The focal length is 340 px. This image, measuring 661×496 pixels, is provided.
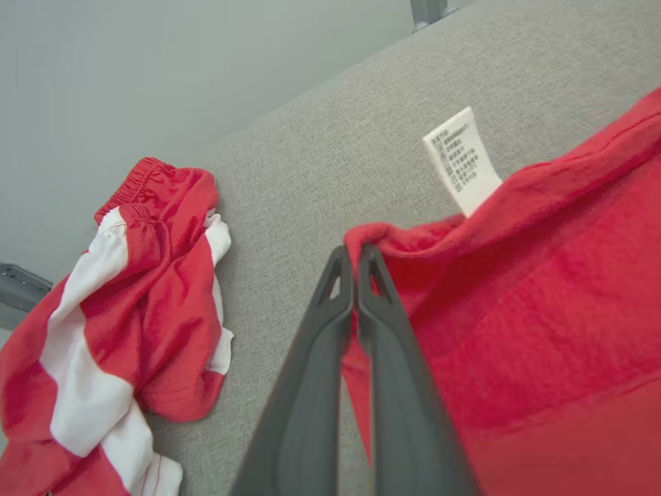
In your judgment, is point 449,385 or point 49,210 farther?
point 49,210

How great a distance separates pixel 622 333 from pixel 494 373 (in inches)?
2.22

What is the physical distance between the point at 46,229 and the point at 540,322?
0.86 meters

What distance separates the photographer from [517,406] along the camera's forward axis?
0.14m

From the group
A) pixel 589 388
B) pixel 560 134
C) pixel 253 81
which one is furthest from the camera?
pixel 253 81

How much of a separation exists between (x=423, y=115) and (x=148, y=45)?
19.52 inches

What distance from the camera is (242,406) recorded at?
0.18m

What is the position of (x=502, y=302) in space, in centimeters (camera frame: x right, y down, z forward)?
(8.4, 2.6, 16.1)

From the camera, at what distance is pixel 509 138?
0.21 metres

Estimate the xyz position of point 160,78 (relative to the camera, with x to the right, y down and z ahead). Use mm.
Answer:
(-284, -284, 555)

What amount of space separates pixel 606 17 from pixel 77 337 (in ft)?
1.39

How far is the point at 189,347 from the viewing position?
0.635ft

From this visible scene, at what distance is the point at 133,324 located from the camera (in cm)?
19.9

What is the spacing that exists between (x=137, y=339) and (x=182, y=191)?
0.13m

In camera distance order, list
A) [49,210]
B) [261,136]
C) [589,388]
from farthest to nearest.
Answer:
[49,210], [261,136], [589,388]

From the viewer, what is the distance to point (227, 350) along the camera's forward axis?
0.20 metres

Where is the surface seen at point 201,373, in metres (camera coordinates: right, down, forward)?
(-0.074, 0.072, 0.196)

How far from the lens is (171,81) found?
0.56 m

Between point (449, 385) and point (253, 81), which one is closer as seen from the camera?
point (449, 385)

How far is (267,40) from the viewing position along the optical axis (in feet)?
1.84

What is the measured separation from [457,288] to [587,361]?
0.199 feet

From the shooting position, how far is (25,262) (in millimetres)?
721

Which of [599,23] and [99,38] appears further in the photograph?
[99,38]
